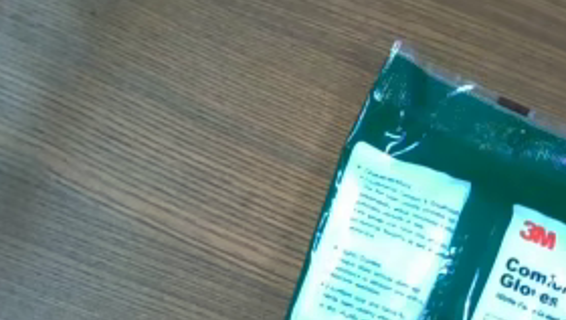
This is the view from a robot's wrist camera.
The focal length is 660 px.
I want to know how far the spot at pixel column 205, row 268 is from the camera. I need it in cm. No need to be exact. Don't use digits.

Twenty-eight centimetres

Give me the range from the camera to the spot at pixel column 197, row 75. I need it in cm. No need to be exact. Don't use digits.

Twenty-nine centimetres

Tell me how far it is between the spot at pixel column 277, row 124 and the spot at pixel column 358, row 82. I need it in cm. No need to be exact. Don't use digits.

Four centimetres

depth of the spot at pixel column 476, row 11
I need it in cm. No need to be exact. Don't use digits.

Thirty centimetres

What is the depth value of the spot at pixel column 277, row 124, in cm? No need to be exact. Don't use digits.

Twenty-nine centimetres

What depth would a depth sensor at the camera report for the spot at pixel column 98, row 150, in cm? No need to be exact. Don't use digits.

Twenty-eight centimetres

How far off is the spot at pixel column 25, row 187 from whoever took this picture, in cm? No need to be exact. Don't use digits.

Twenty-seven centimetres

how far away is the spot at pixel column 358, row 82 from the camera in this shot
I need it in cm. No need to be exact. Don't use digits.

Twenty-nine centimetres

